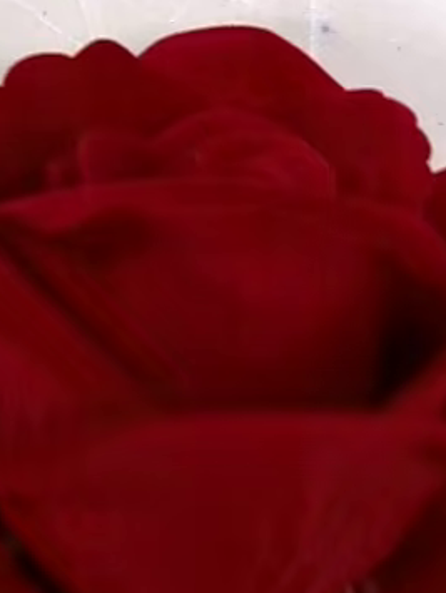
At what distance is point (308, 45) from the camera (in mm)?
101

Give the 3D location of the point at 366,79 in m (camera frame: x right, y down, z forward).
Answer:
(0.022, -0.032, 0.102)

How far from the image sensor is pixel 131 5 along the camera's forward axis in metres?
0.10

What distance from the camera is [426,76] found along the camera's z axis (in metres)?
0.10

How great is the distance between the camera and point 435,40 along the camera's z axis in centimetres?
10.0

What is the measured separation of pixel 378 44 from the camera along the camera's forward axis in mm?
101

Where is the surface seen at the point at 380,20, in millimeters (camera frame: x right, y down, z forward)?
(23, -40, 100)

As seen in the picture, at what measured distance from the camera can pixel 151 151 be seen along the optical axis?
0.210 feet

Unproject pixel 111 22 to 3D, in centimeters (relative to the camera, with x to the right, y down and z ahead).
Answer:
(-1.6, -4.0, 10.4)

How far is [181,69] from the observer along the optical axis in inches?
2.82

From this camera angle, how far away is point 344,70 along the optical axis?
4.01 inches

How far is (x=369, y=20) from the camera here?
0.10 metres
